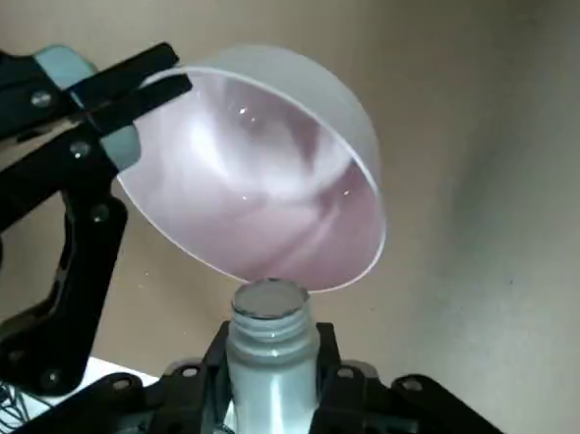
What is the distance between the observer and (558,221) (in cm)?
31.8

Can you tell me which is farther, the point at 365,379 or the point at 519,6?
the point at 519,6

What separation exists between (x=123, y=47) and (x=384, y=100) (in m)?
0.257

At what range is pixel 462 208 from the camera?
33.8 centimetres

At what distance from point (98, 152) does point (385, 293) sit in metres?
0.340

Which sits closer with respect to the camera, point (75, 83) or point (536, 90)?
point (75, 83)

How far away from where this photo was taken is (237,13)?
1.072ft

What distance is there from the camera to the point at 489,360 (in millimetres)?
395

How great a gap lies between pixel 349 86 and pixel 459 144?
0.345ft

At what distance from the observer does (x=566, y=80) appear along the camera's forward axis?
27.6 centimetres

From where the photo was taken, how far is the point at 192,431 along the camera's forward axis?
79 mm

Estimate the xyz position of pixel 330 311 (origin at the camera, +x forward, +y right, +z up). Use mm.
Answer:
(430, 46, -107)

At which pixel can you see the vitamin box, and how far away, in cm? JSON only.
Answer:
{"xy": [270, 353], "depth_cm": 11.7}

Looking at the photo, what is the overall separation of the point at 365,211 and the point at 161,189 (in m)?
0.100

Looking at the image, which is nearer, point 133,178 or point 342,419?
point 342,419

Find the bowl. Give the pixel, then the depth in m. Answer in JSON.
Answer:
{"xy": [263, 187], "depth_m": 0.212}

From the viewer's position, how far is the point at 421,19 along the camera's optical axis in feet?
0.946

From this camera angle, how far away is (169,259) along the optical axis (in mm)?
471

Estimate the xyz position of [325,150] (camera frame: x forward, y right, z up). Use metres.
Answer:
(0.191, 0.018, 0.033)
